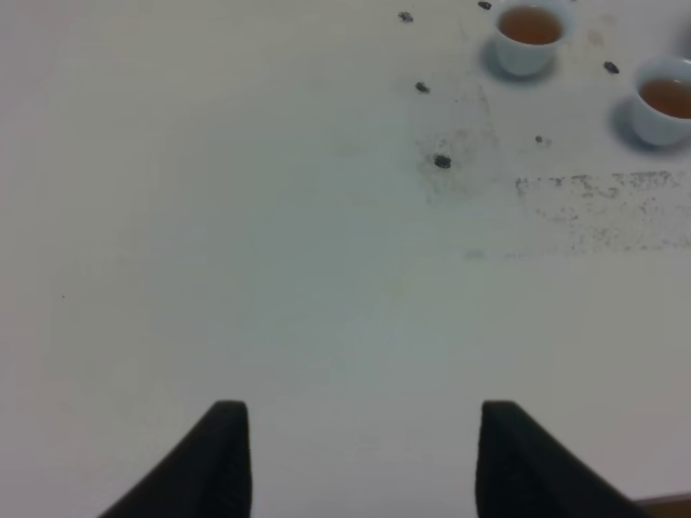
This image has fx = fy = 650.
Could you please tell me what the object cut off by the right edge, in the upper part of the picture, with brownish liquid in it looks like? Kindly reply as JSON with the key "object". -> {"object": "white cup"}
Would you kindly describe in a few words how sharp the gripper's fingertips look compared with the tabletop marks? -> The fingertips look blurrier.
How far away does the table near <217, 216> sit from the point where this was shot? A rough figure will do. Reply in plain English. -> About 40 centimeters from the camera.
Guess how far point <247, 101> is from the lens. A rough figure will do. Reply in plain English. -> About 45 centimeters.
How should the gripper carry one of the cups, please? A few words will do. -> Keep it upright and move slowly.
